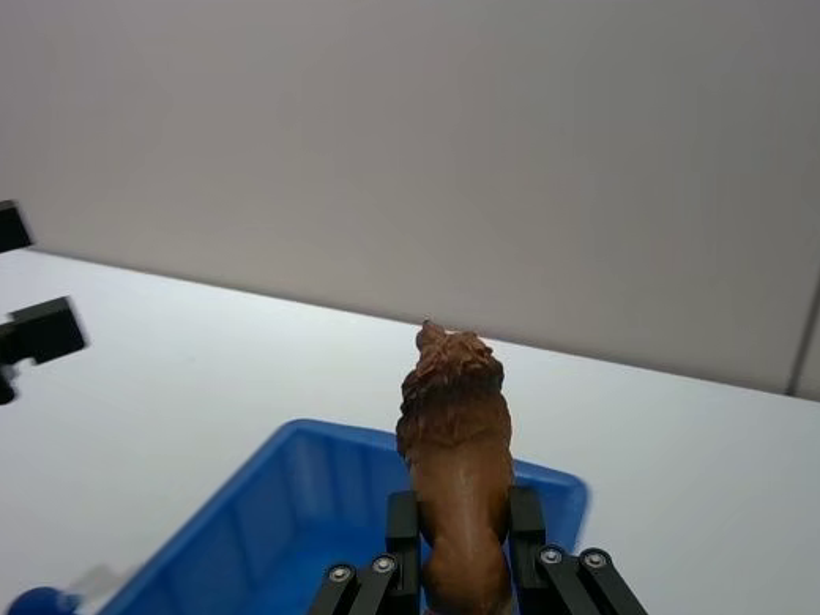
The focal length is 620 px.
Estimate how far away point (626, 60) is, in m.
0.44
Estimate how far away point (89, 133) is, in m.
0.70
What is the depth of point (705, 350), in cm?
51.6
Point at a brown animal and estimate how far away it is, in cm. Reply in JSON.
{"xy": [453, 429], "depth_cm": 16.8}
